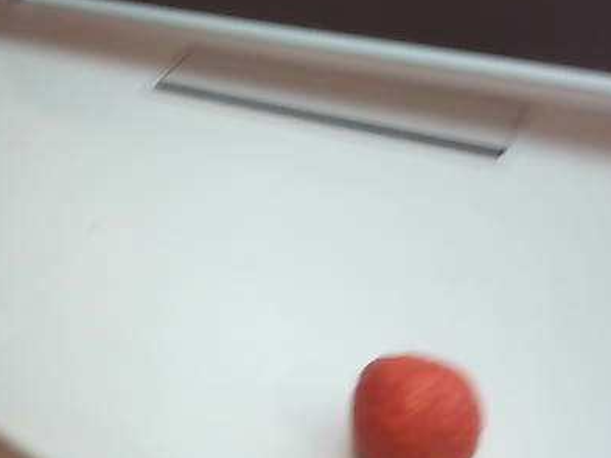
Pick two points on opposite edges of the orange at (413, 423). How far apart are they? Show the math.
True size ≈ 7.1 cm
Edge pixels: (352, 423), (482, 423)
Apparent size = 482 − 352 = 130 px
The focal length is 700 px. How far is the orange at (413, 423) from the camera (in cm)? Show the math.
Distance = focal length × true size / apparent size = 700 × 7.1 / 130 = 38.2 cm
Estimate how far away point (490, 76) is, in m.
0.73
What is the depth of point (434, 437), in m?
0.38
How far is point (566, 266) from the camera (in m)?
0.54
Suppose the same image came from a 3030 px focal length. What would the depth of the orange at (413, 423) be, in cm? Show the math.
Distance = focal length × true size / apparent size = 3030 × 7.1 / 130 = 165.5 cm
